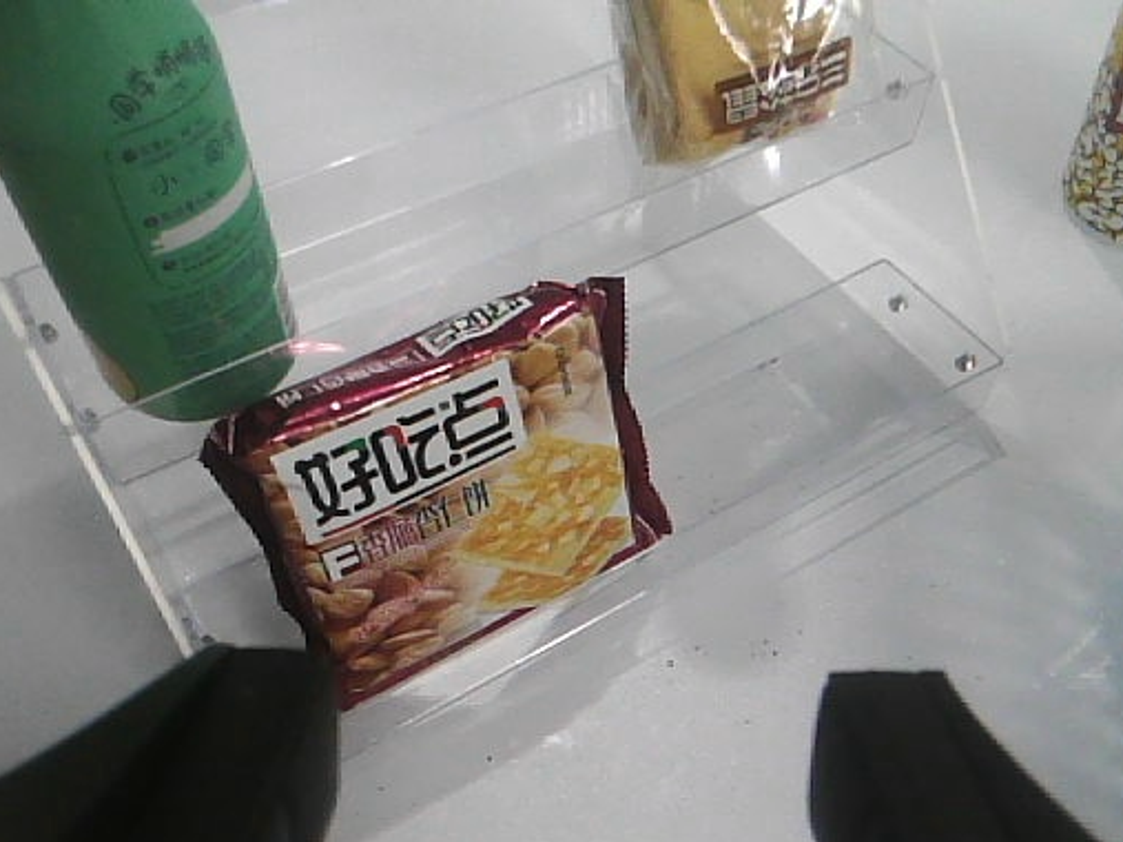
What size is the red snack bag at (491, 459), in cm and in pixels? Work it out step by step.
Physical size ≈ 13.3 cm
Edges: (272, 569), (625, 393)
Size in the image = √((625 − 272)² + (569 − 393)²) = 394 px
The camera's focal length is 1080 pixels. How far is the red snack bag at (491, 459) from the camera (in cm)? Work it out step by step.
Depth = focal length × physical size / size in the image = 1080 × 13.3 / 394 = 36.5 cm
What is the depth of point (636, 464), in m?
0.405
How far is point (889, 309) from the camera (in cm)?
53.4
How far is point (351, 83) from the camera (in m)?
0.643
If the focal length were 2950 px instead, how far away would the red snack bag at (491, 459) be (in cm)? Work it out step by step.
Depth = focal length × physical size / size in the image = 2950 × 13.3 / 394 = 99.6 cm
